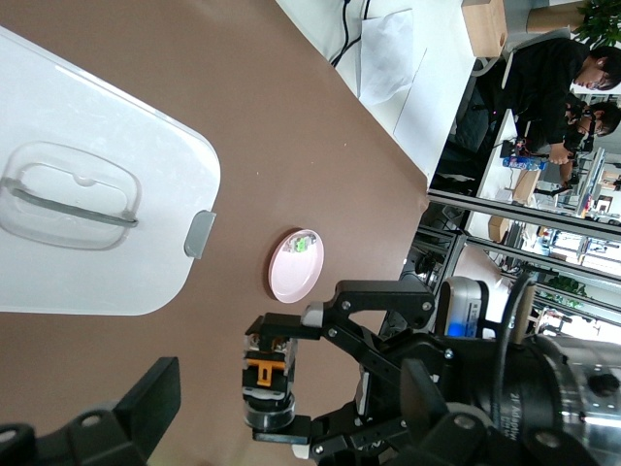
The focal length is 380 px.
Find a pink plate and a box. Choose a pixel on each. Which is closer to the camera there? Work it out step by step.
Pink plate: at (296, 264), depth ≈ 90.5 cm
Box: at (483, 15), depth ≈ 126.2 cm
Comparison: 90.5 < 126.2
Answer: pink plate
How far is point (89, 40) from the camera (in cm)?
47.0
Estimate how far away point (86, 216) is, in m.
0.379
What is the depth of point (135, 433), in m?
0.115
